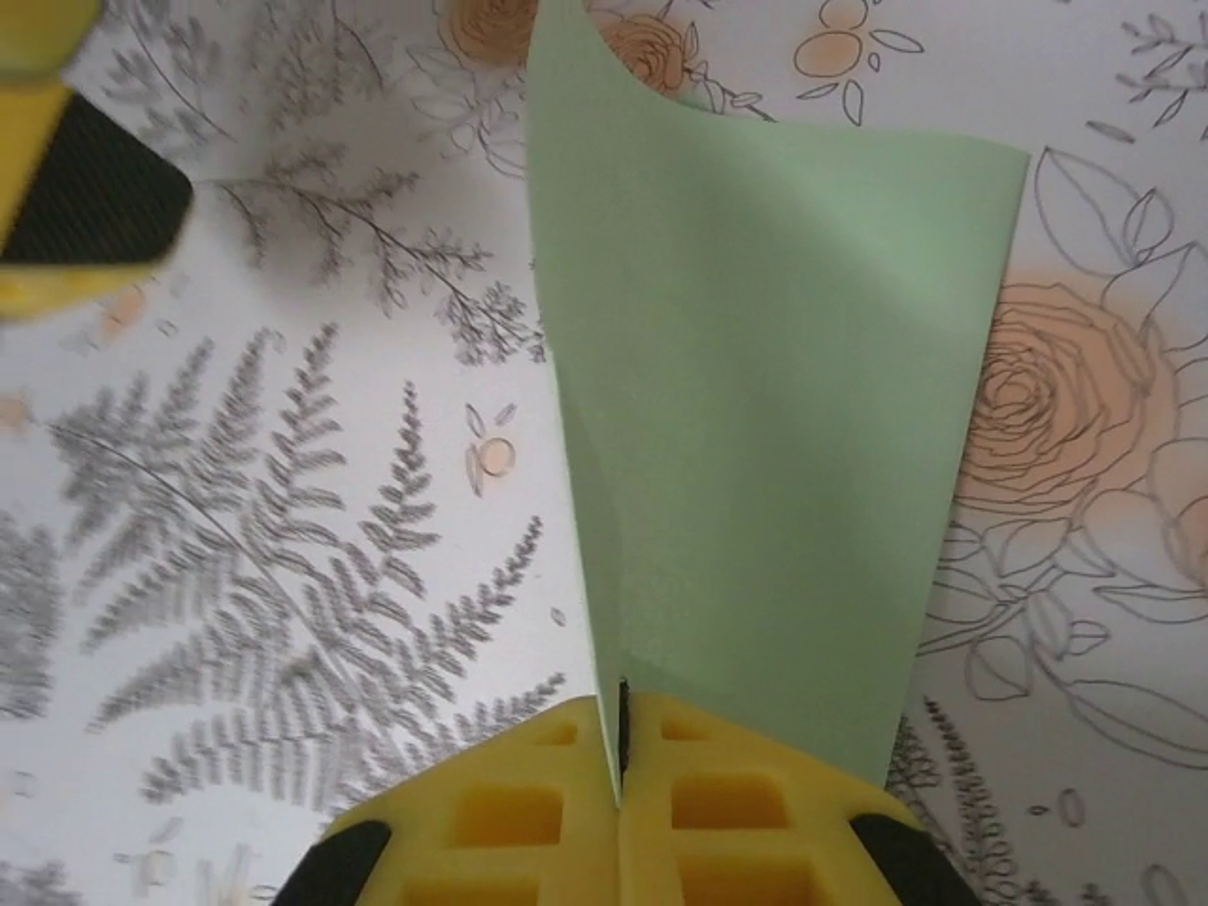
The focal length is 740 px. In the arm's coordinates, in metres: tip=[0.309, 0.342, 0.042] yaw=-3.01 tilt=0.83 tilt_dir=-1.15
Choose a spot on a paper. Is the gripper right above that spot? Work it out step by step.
Paper: pixel (765, 297)
Where the gripper would land: (670, 728)
Gap right in the picture ≈ 0.022 m
Gap up in the picture ≈ 0.070 m
Picture right, in the arm's axes = (cos(yaw), sin(yaw)) = (cos(-3.01), sin(-3.01)) = (-0.991, -0.131)
Picture up, in the arm's axes = (-sin(yaw), cos(yaw)) = (0.131, -0.991)
Move = gap right · picture right + gap up · picture up = 0.022 · (-0.991, -0.131) + 0.070 · (0.131, -0.991) = (-0.013, -0.072) m
New position = tip + move = (0.309, 0.342) + (-0.013, -0.072) = (0.296, 0.270) m
Distance to move = √((-0.013)² + (-0.072)²) = 0.073 m
Lined up (within 0.02 m)? 0.073 ≥ 0.02, so no
